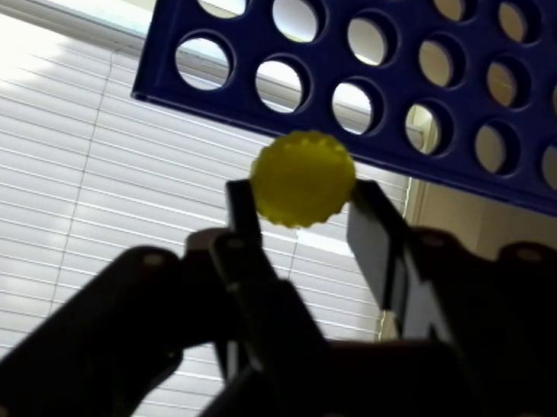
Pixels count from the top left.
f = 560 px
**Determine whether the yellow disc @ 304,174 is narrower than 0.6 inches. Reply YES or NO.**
NO

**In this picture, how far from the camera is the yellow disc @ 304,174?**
160 millimetres

